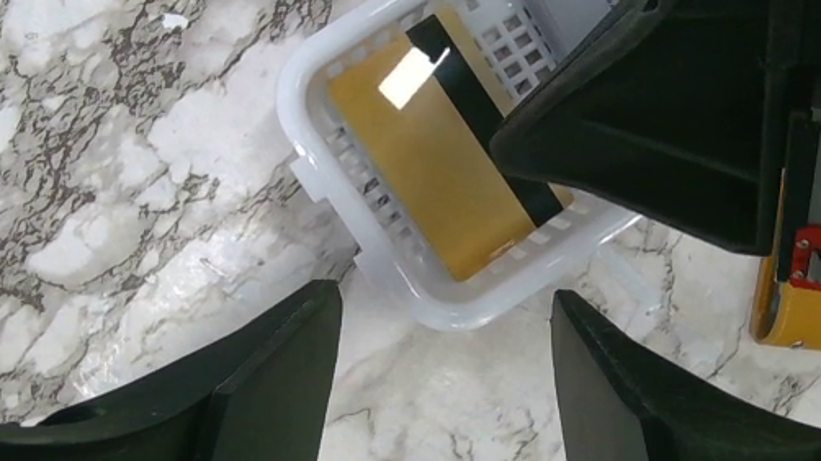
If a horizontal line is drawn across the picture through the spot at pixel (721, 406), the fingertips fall above it.
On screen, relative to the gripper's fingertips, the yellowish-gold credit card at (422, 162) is higher.
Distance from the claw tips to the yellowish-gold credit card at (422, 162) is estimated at 9.0 centimetres.
